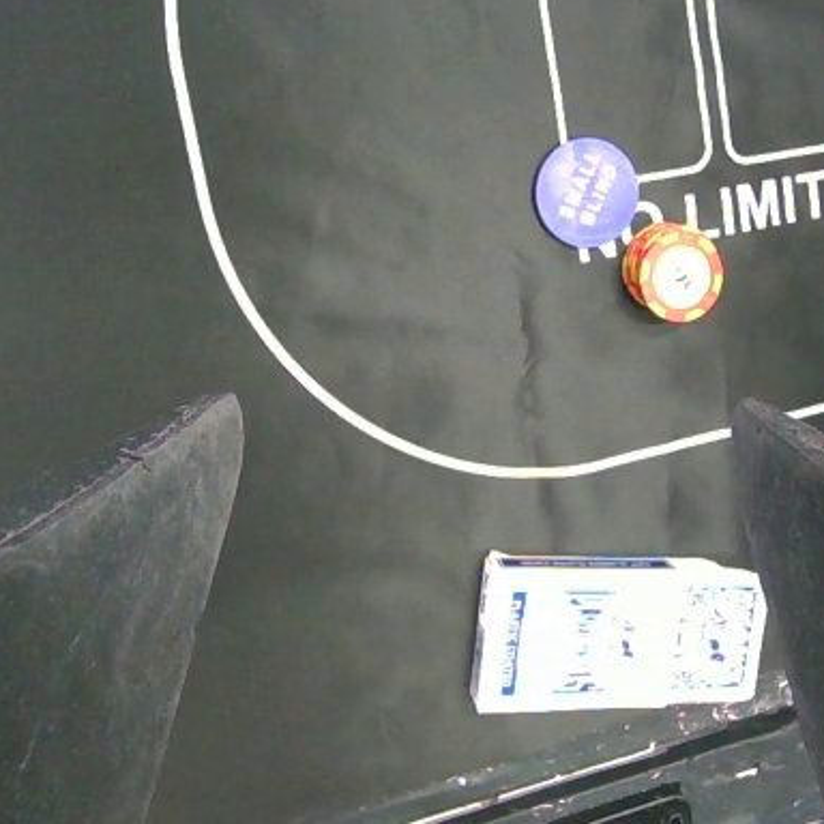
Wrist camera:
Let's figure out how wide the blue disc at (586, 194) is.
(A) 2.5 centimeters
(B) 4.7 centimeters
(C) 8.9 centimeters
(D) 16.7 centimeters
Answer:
(B) 4.7 centimeters
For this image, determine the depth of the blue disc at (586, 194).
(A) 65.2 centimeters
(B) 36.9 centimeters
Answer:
(B) 36.9 centimeters
